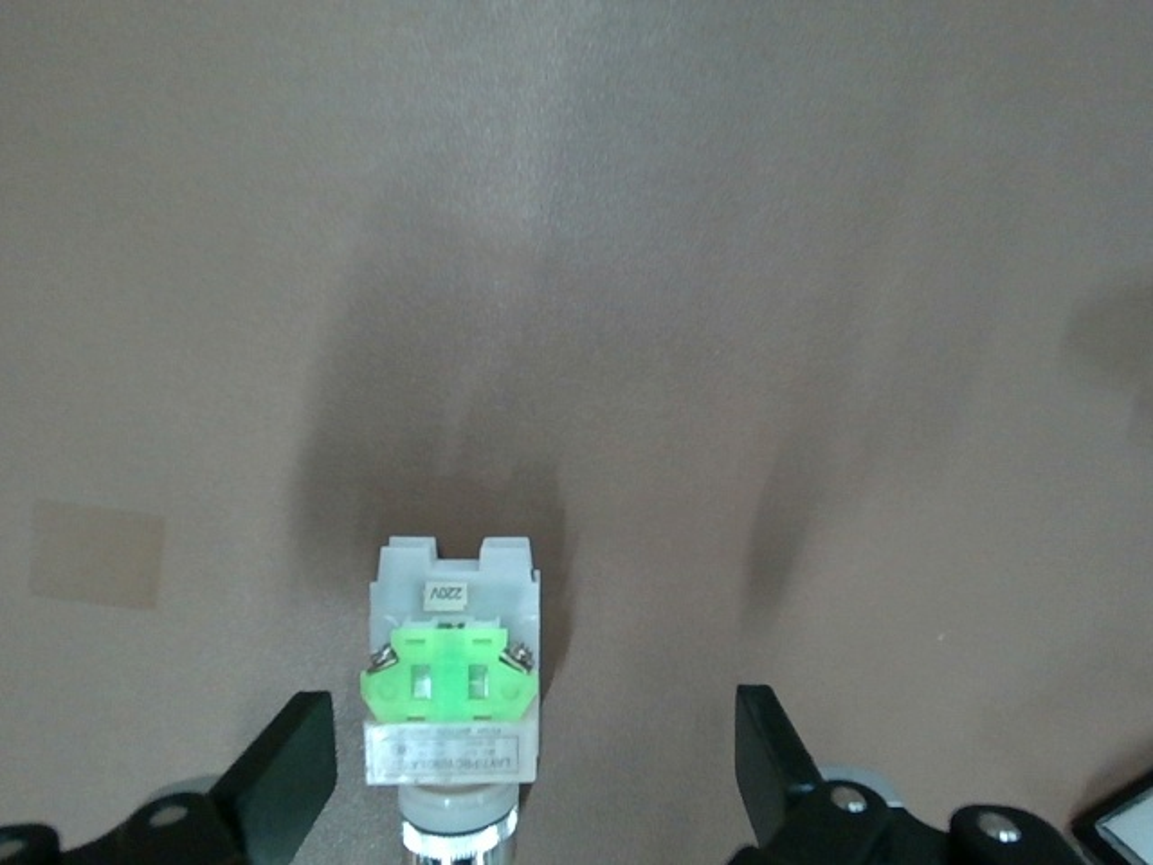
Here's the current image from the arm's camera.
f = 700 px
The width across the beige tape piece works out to 3.0 cm.
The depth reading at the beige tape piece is 16.4 cm.
